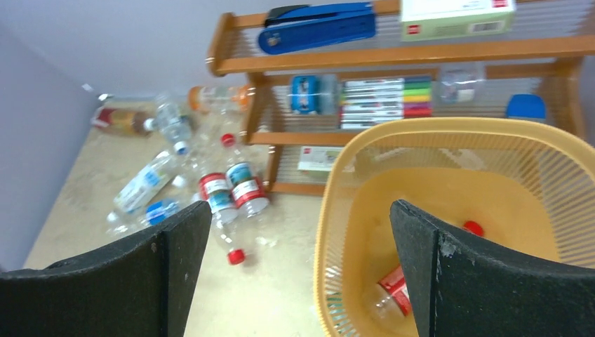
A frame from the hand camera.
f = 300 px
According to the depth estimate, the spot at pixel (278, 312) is 55 centimeters from the camera.
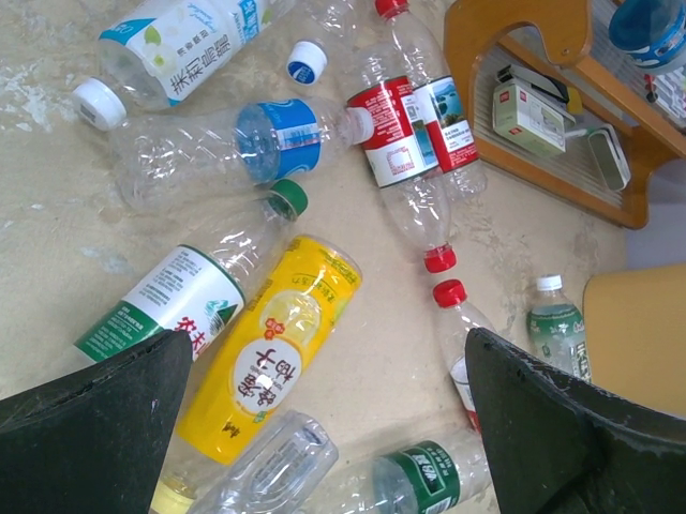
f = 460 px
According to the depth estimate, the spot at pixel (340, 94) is 46 centimeters from the camera.
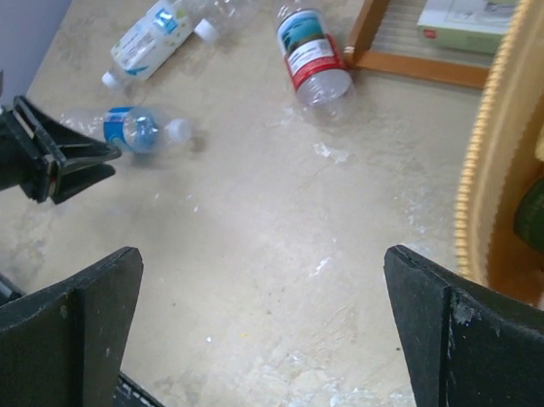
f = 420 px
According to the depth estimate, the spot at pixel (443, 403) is 10 centimeters from the camera.
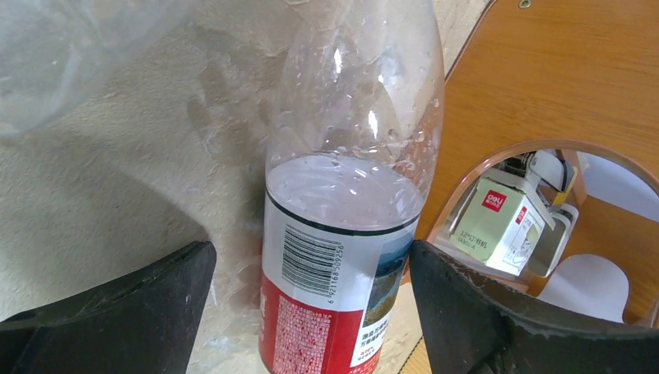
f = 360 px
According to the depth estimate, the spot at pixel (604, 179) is 56 centimeters from the camera.
